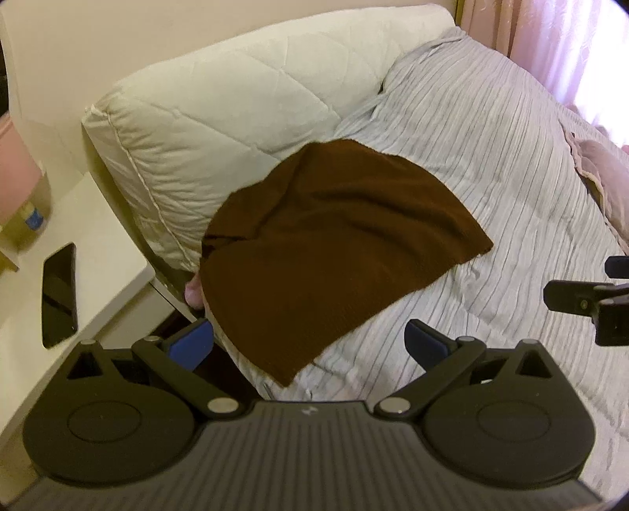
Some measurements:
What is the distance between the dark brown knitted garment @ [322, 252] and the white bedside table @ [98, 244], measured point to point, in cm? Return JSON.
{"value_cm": 31.3}
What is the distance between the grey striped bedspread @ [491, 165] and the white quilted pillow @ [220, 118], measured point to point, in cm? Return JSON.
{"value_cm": 49.0}
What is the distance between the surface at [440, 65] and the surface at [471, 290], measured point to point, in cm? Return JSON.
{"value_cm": 60.6}
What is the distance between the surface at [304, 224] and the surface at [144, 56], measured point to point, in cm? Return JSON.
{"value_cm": 37.7}
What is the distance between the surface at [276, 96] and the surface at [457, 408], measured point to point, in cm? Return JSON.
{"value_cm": 49.6}
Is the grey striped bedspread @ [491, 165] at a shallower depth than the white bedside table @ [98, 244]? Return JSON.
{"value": false}
